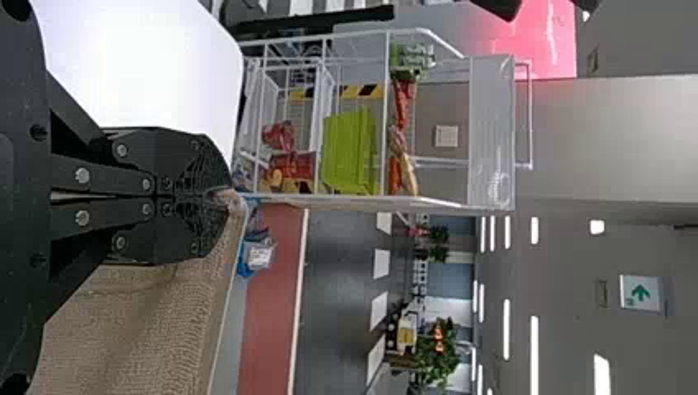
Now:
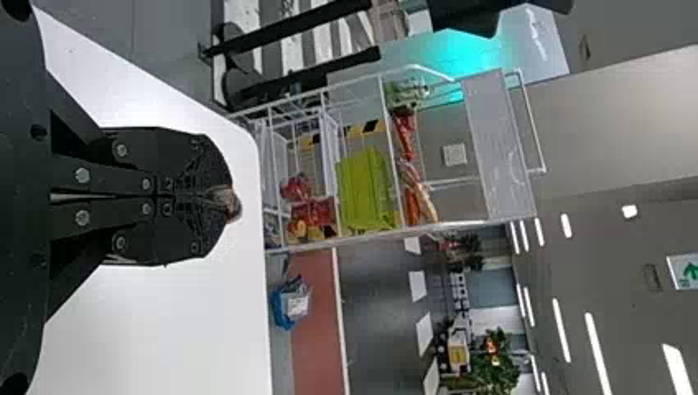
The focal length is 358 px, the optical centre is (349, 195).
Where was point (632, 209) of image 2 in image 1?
[600, 226]
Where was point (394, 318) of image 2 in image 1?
[352, 291]
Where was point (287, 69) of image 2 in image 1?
[293, 12]
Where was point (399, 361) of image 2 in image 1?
[349, 331]
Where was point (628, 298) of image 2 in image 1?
[574, 309]
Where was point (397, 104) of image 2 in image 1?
[400, 68]
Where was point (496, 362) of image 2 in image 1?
[440, 348]
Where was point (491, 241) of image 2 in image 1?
[459, 235]
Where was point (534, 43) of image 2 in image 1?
[548, 38]
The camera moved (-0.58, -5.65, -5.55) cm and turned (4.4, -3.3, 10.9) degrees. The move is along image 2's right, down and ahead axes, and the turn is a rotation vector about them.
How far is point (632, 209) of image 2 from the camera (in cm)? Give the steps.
Same point in image 1: (600, 226)
Lens distortion: small
With the camera's turn undone = (600, 226) rotated by (-4.4, 3.3, -10.9) degrees = (637, 203)
Disparity in y = 203 − 209 = -6 px, too small to triangulate
Depth ≈ 334.7 cm
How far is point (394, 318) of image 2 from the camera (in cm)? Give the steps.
Same point in image 1: (352, 291)
Lens distortion: small
With the camera's turn undone = (352, 291) rotated by (-4.4, 3.3, -10.9) degrees = (394, 317)
Disparity in y = 317 − 318 = -1 px, too small to triangulate
Depth ≈ 483.4 cm
